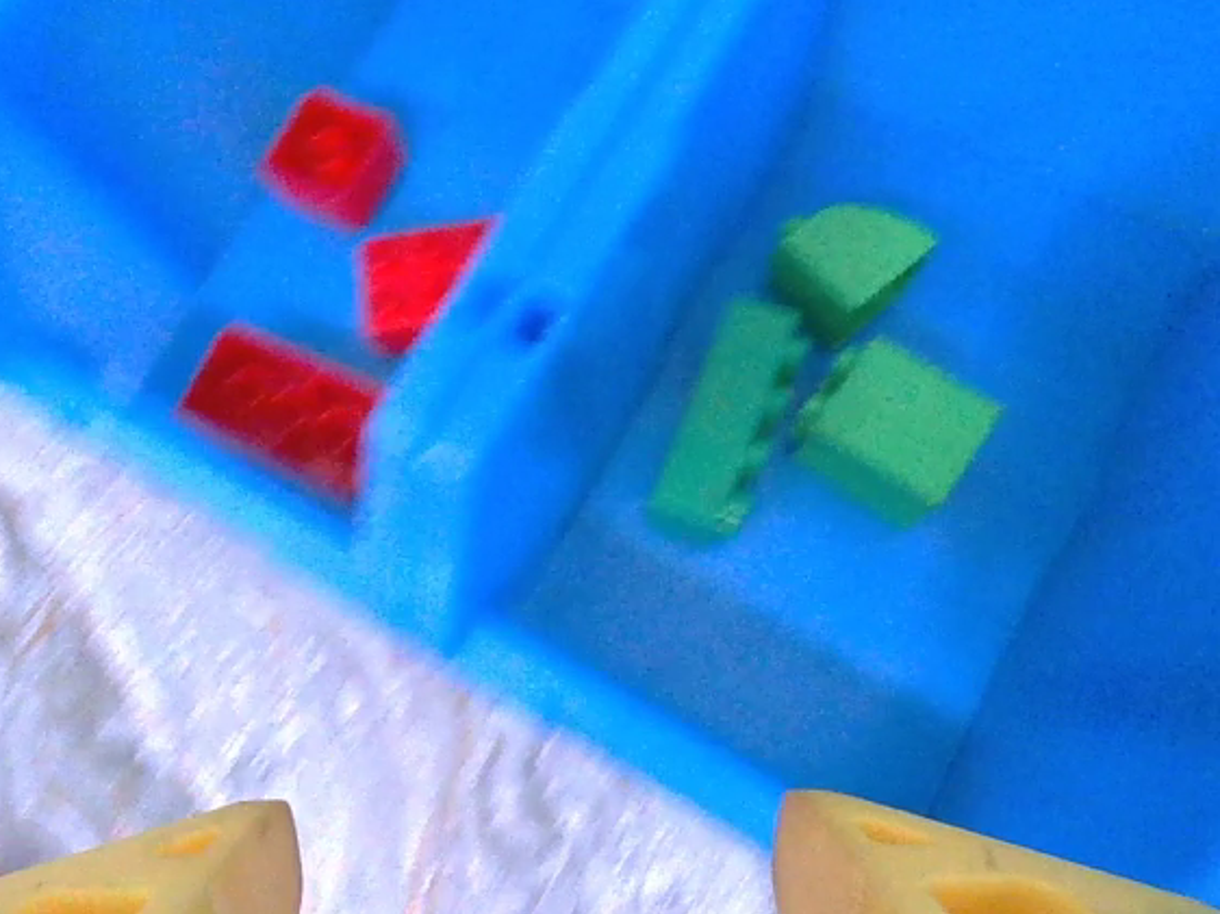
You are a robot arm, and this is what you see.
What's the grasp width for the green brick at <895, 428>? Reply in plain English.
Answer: Just about 43 mm.
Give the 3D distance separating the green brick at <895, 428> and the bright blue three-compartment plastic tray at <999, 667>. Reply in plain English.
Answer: Roughly 76 mm.
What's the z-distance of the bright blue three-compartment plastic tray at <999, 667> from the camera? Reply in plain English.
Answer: Depth: 235 mm.
